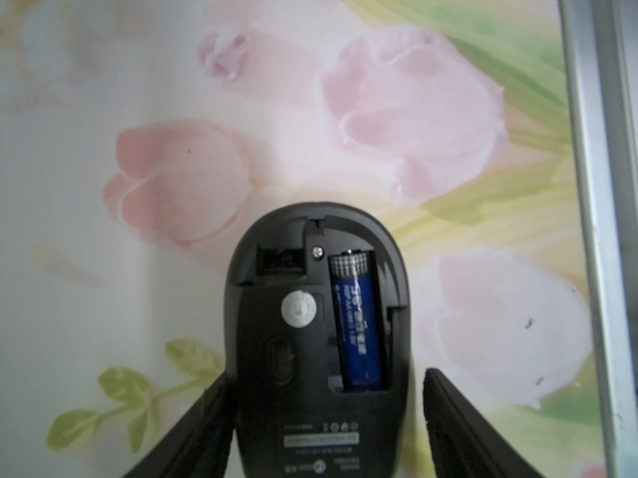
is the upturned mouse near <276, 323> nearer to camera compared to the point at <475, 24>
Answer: Yep.
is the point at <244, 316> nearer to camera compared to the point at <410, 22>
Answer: Yep.
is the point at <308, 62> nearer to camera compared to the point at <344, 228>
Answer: Nope.
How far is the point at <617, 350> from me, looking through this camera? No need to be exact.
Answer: 97 millimetres.
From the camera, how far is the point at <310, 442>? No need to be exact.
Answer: 78 millimetres.
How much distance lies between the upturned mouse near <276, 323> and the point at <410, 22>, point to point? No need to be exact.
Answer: 124 millimetres.
